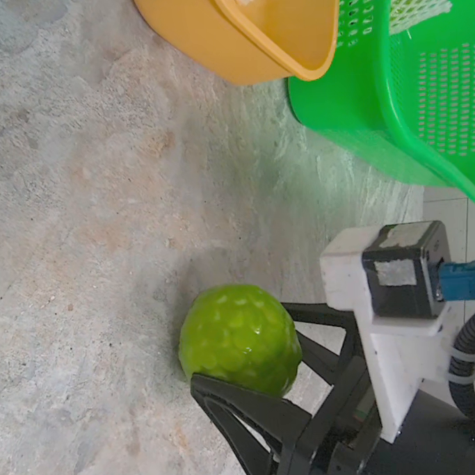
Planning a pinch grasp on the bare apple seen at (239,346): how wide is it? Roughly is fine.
The bare apple seen at (239,346): about 3 inches.
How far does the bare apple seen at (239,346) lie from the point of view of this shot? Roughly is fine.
10 inches from the camera.
